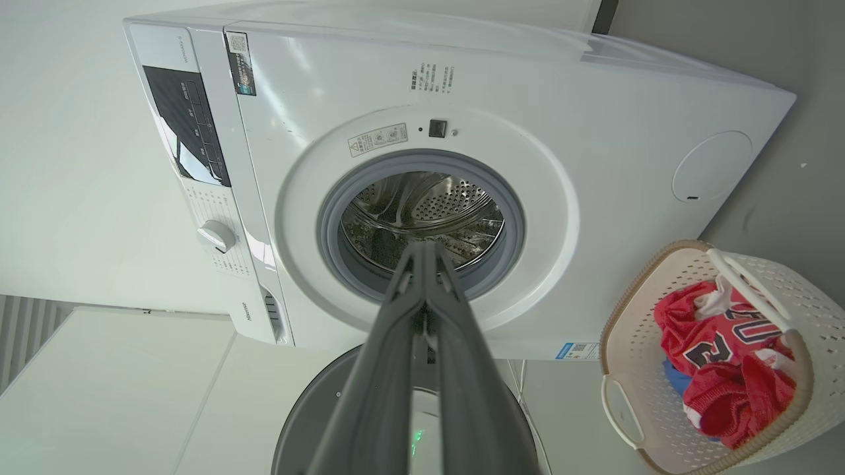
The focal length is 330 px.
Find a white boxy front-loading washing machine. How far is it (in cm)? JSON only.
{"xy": [373, 129], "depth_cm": 42.7}
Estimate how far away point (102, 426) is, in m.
1.073
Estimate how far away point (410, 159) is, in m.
0.453
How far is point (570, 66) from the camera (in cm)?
36.4
